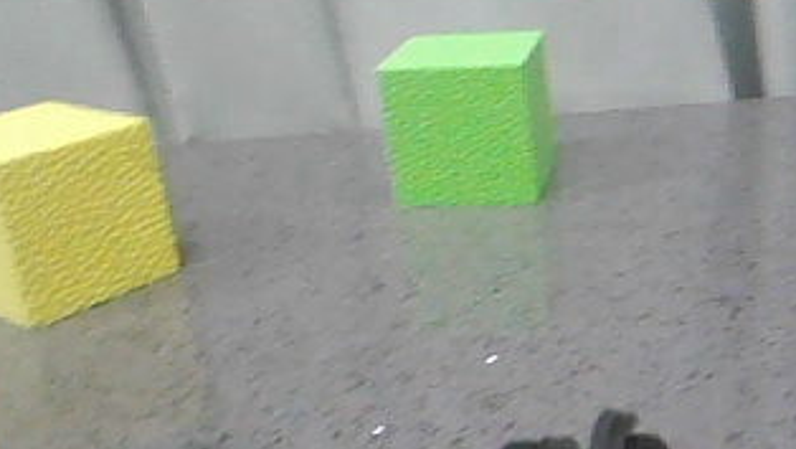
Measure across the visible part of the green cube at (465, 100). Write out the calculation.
Actual span ≈ 7.5 cm
Edges: (463, 33), (470, 203)
Span in pixels = √((470 − 463)² + (203 − 33)²) = 170 px
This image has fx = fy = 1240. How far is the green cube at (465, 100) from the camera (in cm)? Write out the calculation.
Depth = focal length × actual span ÷ span in pixels = 1240 × 7.5 ÷ 170 = 54.7 cm
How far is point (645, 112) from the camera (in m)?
0.630
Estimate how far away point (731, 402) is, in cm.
34.6
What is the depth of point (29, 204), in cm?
41.5
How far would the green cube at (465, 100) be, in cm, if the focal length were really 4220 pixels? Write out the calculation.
Depth = focal length × actual span ÷ span in pixels = 4220 × 7.5 ÷ 170 = 186.2 cm
